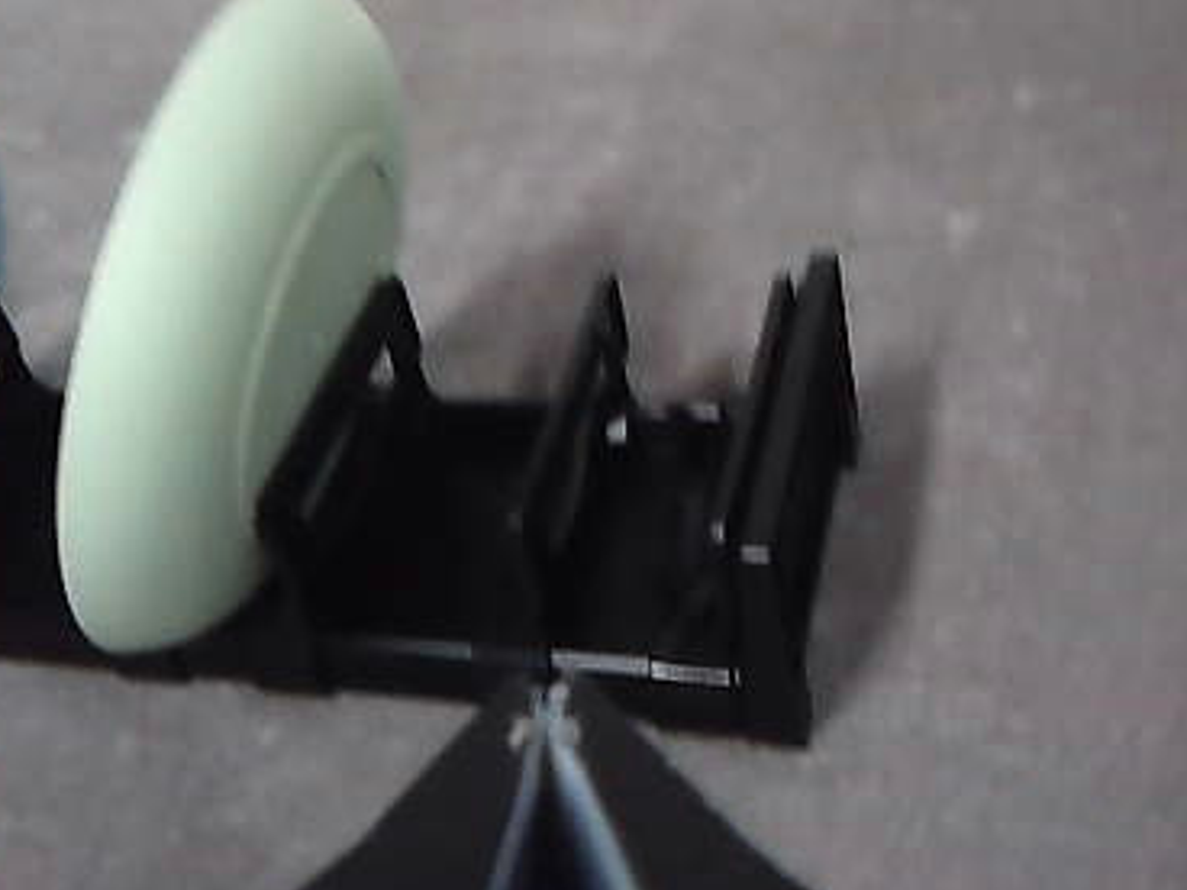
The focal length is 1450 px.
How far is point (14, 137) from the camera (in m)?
0.76
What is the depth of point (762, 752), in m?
0.40
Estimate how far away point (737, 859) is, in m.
0.10
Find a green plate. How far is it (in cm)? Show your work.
Position in the image: (227, 404)
Opposite edges: (83, 634), (356, 0)
Span in pixels = √((356 - 83)² + (634 - 0)²) = 690 px
Real span ≈ 18.1 cm
Depth = focal length · real span / span in pixels = 1450 · 18.1 / 690 = 38.0 cm
